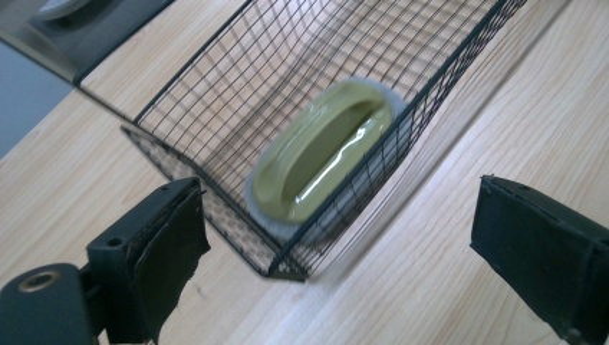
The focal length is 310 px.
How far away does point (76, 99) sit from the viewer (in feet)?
1.187

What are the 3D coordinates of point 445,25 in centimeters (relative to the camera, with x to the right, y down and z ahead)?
(12.1, -12.5, 26.2)

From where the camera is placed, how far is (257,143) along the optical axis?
27.0 cm

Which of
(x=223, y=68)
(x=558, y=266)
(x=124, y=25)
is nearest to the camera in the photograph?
(x=558, y=266)

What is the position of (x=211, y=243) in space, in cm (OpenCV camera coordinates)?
(-7.3, 5.7, 24.8)

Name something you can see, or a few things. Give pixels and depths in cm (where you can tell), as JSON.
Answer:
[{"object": "black wire basket", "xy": [216, 71]}, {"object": "moulded handle", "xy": [321, 154], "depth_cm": 19.9}]

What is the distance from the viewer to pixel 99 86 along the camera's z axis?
0.358 metres

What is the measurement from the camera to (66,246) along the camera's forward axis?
289 mm

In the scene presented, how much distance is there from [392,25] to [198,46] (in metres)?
0.202

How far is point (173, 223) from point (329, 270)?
160mm

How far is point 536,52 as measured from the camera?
0.760ft

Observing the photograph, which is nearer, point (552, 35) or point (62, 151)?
point (552, 35)

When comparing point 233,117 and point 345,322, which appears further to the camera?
point 233,117

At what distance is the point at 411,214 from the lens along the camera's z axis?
0.705 ft

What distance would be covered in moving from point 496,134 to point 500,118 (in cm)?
1.3

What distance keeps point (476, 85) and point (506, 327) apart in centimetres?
16.6

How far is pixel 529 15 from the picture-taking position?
24.5 centimetres

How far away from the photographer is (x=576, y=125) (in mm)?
205
